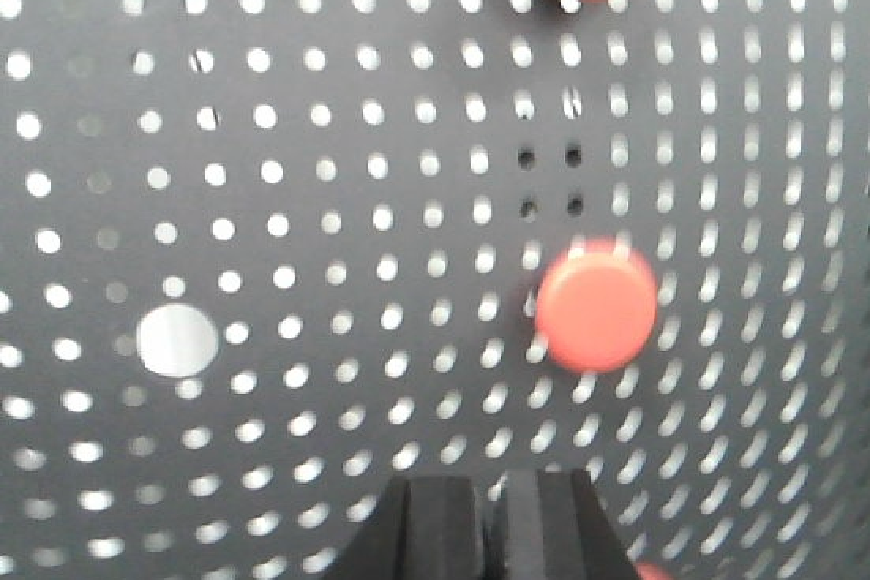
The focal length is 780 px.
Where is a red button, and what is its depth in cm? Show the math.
Location: (597, 291)
Endpoints: (592, 369), (600, 239)
Apparent size = sqrt((600 - 592)^2 + (369 - 239)^2) = 130 px
True size: about 4.3 cm
Depth = focal length * true size / apparent size = 780 * 4.3 / 130 = 25.8 cm
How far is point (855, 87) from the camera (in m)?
0.26
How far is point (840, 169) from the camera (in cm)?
26.8
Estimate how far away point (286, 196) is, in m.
0.24
